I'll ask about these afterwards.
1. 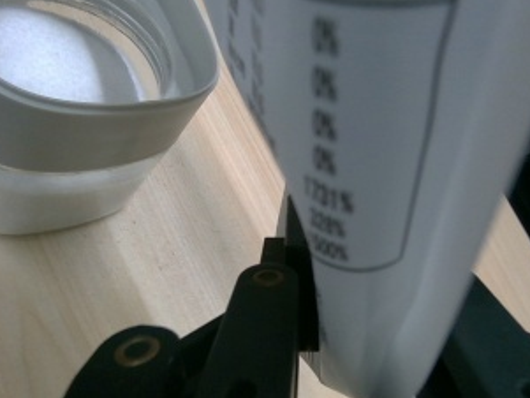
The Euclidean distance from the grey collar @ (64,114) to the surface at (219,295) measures 137 mm.
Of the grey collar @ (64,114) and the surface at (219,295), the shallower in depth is the grey collar @ (64,114).
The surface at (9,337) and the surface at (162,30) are 134 mm apart.
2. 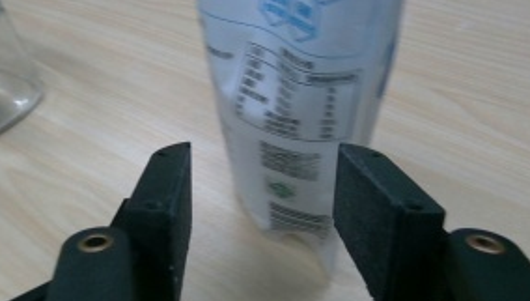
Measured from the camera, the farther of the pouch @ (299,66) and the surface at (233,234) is the surface at (233,234).
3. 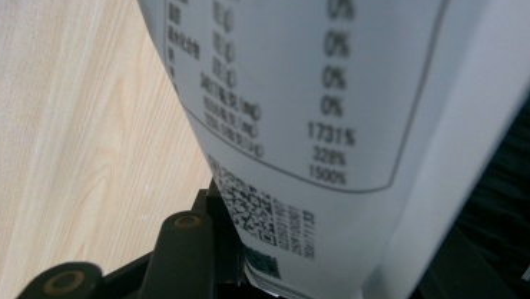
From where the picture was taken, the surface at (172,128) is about 326 mm away.
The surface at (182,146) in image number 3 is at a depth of 363 mm.
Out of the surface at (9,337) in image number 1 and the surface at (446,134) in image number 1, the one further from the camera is the surface at (9,337) in image number 1.
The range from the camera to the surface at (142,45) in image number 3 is 235 mm.
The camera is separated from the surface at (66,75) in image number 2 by 285 mm.
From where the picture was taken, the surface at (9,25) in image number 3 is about 150 mm away.
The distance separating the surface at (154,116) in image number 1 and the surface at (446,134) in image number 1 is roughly 100 mm.
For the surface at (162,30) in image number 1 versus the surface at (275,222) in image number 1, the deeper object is the surface at (275,222) in image number 1.
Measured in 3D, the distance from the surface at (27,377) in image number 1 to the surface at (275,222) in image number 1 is 148 mm.
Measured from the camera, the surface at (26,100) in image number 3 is 173 mm away.
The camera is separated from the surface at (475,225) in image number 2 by 215 mm.
